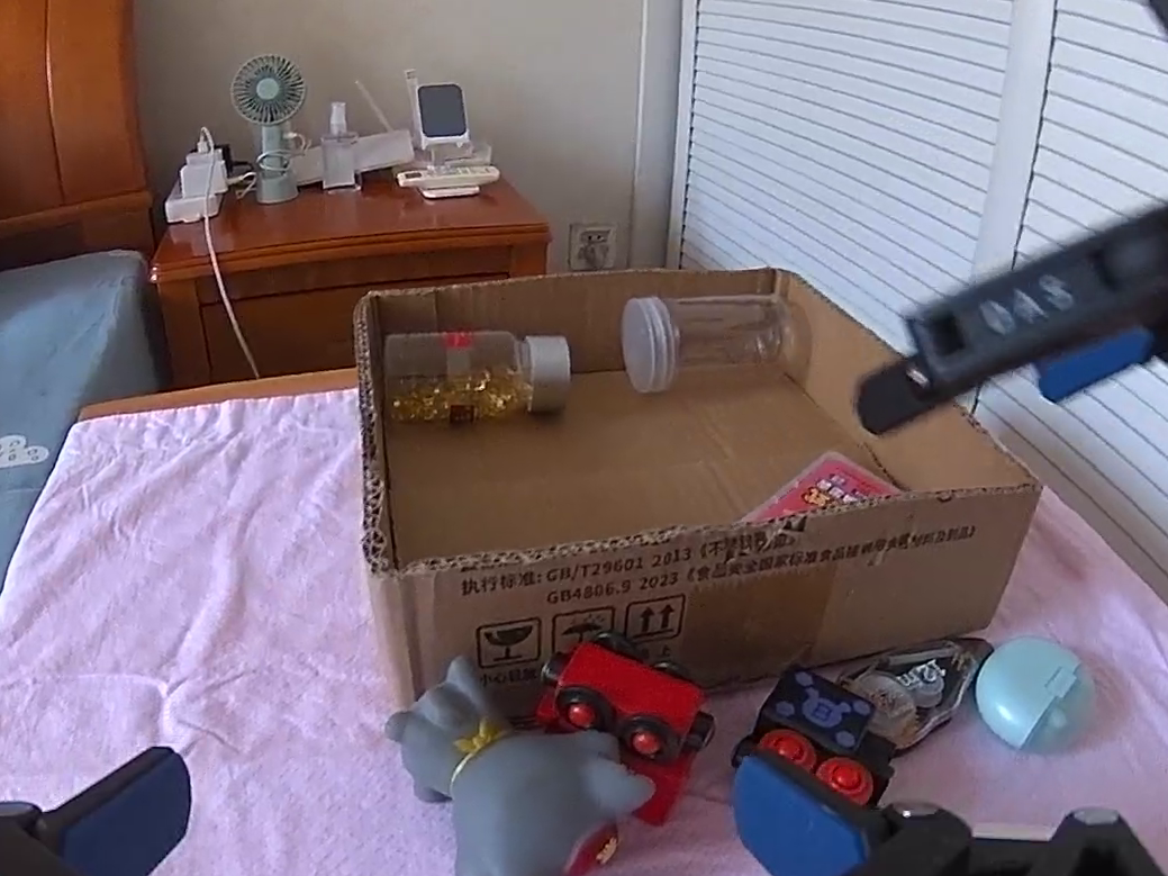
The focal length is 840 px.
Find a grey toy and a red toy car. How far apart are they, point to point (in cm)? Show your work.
Grey toy: pixel (531, 794), depth ~ 22.6 cm
Red toy car: pixel (599, 683), depth ~ 24.7 cm
Difference across the image ~ 3.6 cm
Depth difference = 24.7 - 22.6 = 2.1 cm
Straight-line distance = sqrt(difference across the image**2 + depth difference**2) = sqrt(3.6**2 + 2.1**2) = 4.2 cm
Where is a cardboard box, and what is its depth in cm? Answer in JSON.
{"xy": [818, 586], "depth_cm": 27.1}
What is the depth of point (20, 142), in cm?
91.3
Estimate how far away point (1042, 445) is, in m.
0.598
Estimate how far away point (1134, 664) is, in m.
0.292
